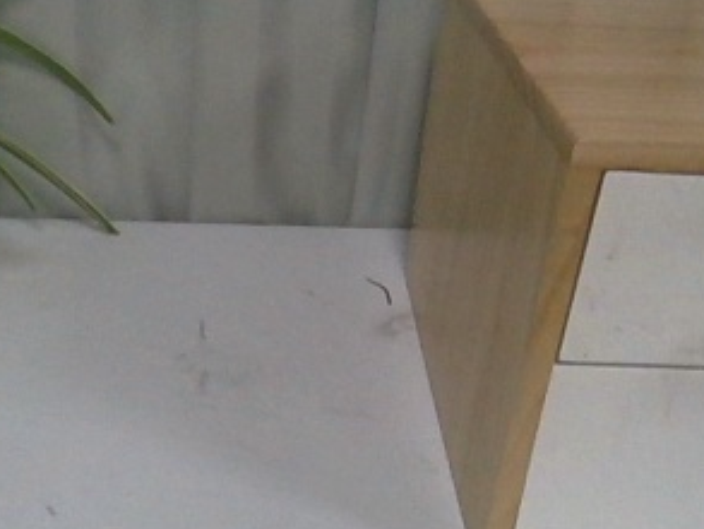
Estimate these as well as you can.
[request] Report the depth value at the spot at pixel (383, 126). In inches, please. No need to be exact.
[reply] 26
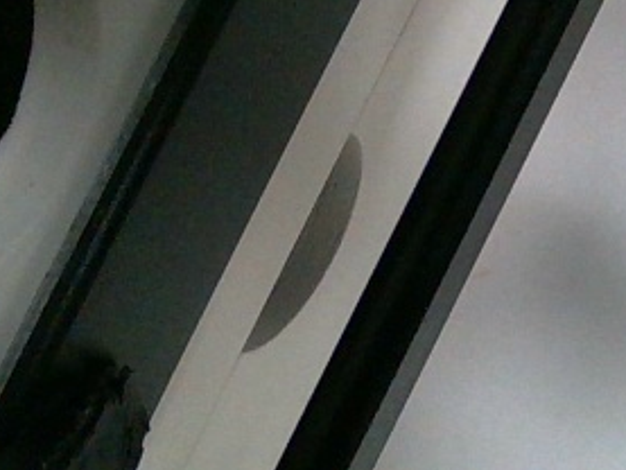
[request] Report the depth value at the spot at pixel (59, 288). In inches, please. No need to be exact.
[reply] 4
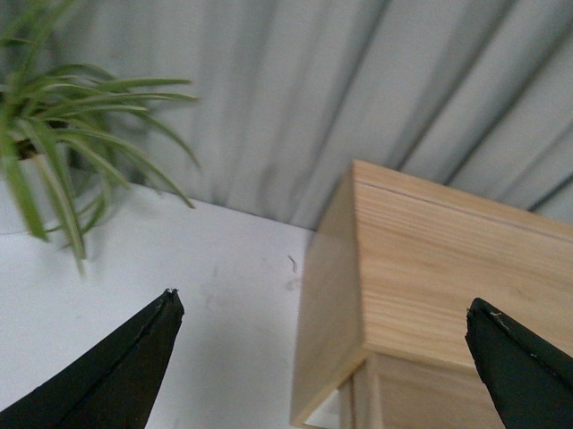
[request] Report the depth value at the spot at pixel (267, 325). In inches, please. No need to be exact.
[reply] 20
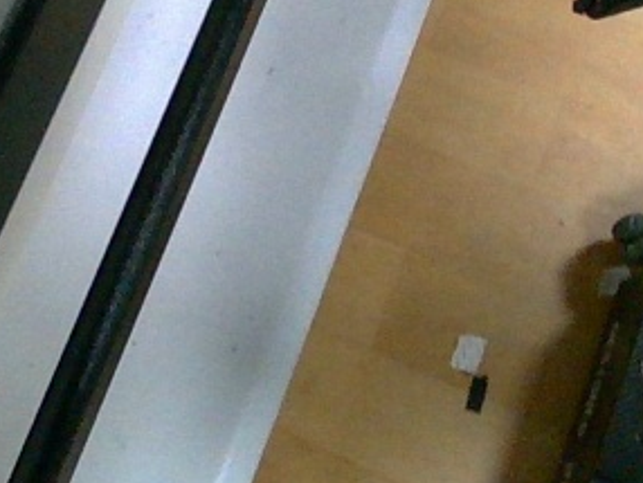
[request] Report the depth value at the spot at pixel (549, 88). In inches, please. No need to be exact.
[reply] 45
